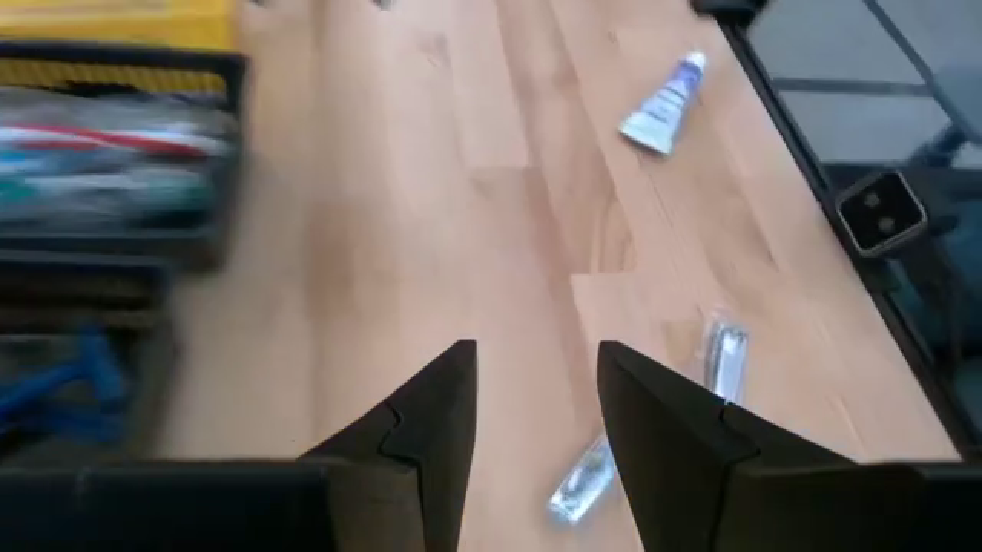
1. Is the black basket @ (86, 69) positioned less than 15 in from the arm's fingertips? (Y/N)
Y
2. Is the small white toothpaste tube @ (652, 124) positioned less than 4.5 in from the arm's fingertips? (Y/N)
N
